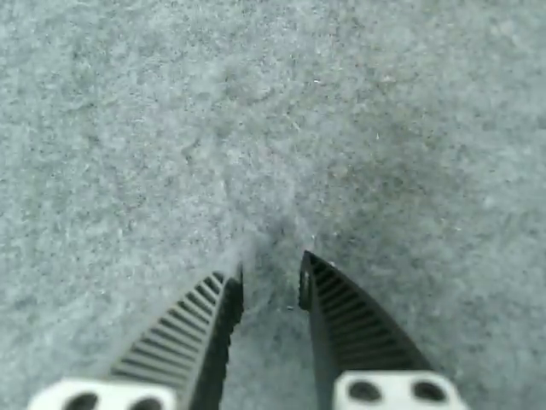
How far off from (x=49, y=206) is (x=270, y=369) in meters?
0.117

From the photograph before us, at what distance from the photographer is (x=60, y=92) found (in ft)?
0.609

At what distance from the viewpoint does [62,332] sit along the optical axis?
0.505 ft

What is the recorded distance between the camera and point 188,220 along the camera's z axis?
0.545 ft

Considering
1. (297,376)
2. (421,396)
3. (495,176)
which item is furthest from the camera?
(495,176)

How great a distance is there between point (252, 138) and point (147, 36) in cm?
7.8

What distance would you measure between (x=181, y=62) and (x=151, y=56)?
0.015m

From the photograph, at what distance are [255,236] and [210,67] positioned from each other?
0.087 m

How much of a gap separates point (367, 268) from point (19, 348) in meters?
0.143

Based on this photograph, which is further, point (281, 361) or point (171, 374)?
point (281, 361)

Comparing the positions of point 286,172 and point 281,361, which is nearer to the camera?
point 281,361

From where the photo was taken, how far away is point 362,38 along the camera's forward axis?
19.1 cm

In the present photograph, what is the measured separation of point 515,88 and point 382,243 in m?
0.101

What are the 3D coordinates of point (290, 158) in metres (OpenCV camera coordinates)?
(0.009, -0.022, 0.174)

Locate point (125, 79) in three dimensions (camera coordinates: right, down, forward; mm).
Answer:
(-71, -62, 187)

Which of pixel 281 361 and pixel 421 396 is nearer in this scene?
pixel 421 396

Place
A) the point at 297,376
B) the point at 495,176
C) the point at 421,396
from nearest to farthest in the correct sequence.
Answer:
1. the point at 421,396
2. the point at 297,376
3. the point at 495,176

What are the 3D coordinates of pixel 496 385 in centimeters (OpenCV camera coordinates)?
(8.5, 6.7, 14.6)

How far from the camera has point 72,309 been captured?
0.157 metres

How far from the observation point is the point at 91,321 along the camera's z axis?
0.509 ft

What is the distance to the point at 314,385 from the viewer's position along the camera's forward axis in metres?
0.145

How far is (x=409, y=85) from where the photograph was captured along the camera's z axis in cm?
18.3

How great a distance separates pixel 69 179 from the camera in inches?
6.81
